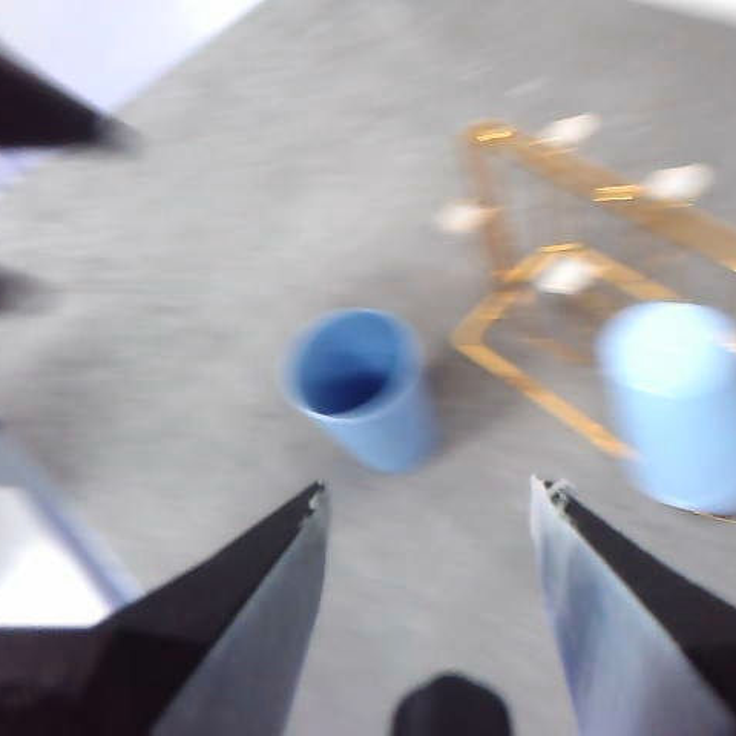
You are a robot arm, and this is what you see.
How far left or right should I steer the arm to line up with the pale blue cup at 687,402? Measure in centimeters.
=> right 11.8
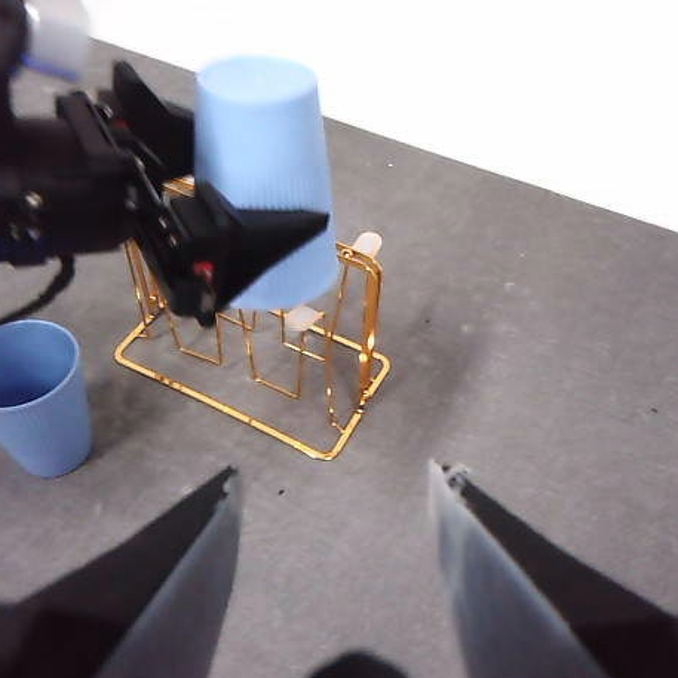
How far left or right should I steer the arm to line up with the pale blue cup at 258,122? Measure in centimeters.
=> left 4.0
